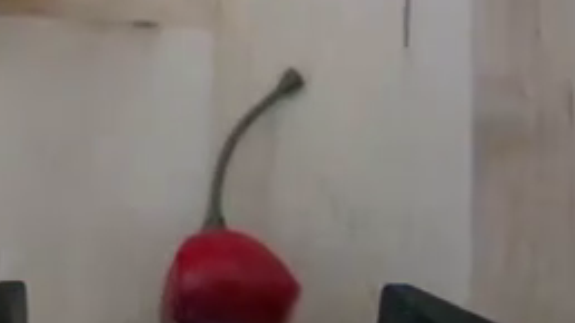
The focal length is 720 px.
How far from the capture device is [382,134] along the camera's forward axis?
13.3 cm

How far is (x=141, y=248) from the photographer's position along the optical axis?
0.12 m

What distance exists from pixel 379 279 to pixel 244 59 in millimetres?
45

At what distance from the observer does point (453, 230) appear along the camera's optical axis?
0.436 ft

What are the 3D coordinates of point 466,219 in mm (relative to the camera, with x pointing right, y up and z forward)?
(30, -10, 134)

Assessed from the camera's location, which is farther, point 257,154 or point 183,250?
point 257,154

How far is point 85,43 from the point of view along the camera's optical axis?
0.13 meters

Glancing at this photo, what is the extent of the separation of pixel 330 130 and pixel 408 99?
0.050 ft

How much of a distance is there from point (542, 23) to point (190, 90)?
6.5 centimetres

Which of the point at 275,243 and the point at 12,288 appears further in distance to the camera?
the point at 275,243

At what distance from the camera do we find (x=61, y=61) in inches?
4.90

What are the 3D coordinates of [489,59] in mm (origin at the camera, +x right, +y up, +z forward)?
(35, 18, 140)

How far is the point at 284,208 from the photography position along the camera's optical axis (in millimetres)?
128

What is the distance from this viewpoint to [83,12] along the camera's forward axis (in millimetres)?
127

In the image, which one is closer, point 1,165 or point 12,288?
point 12,288

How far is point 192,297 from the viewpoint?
0.10 m

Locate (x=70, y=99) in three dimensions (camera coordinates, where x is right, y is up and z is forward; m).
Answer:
(-0.038, 0.011, 0.124)

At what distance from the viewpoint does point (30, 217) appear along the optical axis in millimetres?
118

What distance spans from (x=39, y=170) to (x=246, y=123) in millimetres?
37

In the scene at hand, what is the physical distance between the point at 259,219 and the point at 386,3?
0.151ft

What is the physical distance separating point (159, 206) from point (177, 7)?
3.6 centimetres
